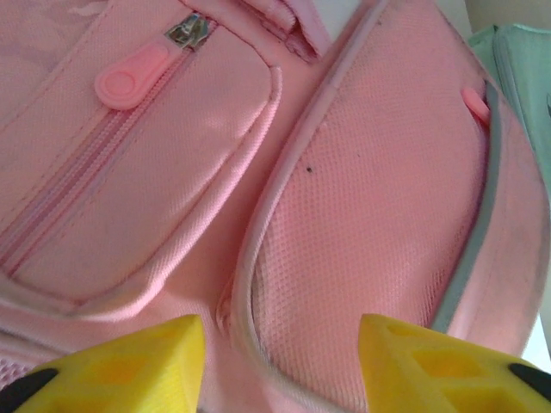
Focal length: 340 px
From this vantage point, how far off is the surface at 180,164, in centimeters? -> ~10.3 cm
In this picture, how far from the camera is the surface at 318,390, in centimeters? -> ~10.8 cm
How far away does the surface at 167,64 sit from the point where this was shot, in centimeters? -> ~11.1 cm
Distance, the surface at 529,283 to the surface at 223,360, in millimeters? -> ~171 mm
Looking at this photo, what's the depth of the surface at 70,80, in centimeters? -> ~10.1 cm
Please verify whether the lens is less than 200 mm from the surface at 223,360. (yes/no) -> yes
